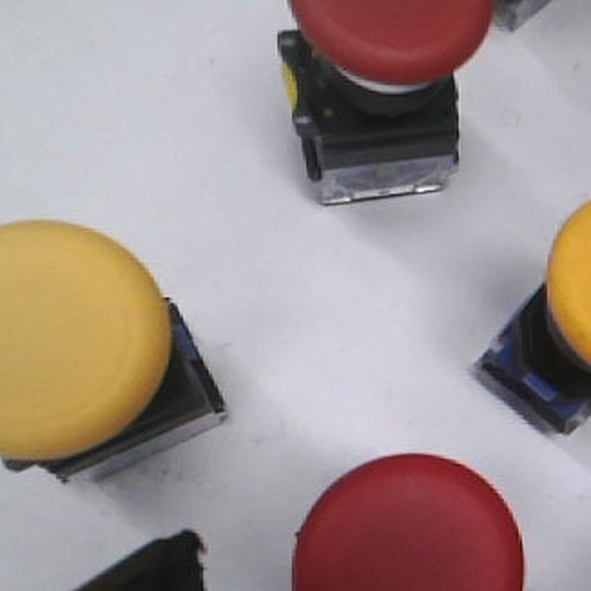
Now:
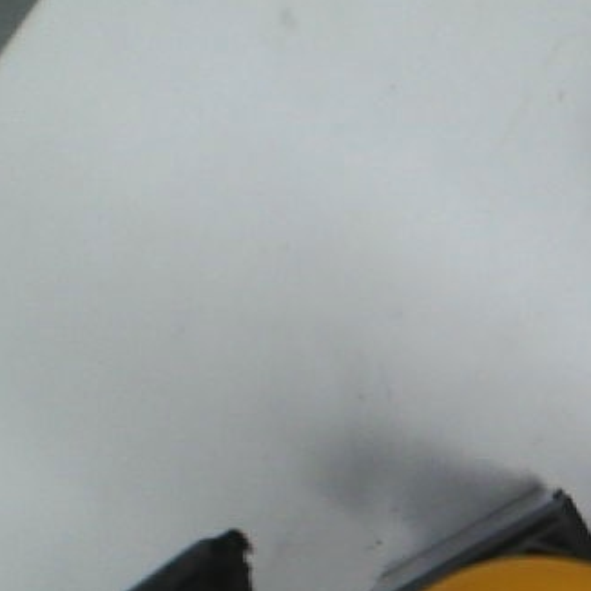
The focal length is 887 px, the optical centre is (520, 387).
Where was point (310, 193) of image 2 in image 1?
[20, 105]
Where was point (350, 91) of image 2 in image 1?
[57, 41]
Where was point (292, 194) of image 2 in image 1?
[6, 105]
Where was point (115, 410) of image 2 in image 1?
out of view
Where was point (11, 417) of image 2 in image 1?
out of view
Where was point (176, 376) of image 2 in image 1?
out of view
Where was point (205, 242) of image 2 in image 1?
out of view
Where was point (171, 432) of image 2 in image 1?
out of view
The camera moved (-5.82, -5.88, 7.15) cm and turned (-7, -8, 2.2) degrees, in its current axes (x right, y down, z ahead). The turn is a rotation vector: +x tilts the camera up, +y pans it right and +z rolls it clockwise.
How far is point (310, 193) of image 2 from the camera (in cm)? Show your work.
Same point in image 1: (20, 105)
Lens distortion: too large to triangulate
Depth by eye: about 15.3 cm
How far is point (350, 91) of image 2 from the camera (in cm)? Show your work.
Same point in image 1: (57, 41)
Lens distortion: small
Without the rotation = (57, 41) rotated by (7, 8, -2.2) degrees = (170, -48)
Disparity in x = 170 - 350 = -180 px
Pixels from centre = 170 - 520 = -350 px
Depth = (focal length * move right - pixels from centre * move ahead) / disparity = (887 * (-5.82) - (-350) * 7.15) / (-180) = (-5162.34 - (-2502.5)) / (-180) = -2659.84 / (-180) = 14.8 cm
